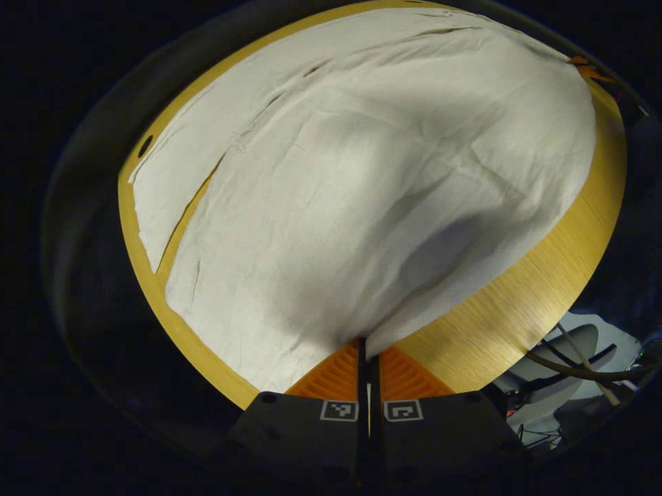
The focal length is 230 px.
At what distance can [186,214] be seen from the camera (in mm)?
184

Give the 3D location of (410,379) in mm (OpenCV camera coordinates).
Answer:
(35, 73, 83)

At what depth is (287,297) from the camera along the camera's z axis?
0.148 metres

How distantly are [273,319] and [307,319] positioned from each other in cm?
2.9

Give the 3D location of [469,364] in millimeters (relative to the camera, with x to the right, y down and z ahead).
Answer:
(89, 90, 107)

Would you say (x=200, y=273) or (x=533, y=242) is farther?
(x=200, y=273)

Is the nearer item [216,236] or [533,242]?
[533,242]

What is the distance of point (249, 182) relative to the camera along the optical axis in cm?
15.9

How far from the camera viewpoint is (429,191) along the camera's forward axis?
11.9cm

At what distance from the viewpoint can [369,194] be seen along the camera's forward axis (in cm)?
13.1

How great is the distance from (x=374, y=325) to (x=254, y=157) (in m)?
0.168

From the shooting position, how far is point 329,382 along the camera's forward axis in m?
0.087

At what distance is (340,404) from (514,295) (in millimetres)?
122

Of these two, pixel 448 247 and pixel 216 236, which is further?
pixel 216 236

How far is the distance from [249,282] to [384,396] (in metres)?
0.126

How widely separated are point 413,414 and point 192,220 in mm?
222

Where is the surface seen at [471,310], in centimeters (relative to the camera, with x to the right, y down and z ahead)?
(8.3, 4.3, 10.9)

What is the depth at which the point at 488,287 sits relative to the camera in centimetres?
10.5

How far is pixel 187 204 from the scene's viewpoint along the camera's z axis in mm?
181

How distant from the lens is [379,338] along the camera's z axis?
0.405 ft

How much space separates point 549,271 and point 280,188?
0.199 metres
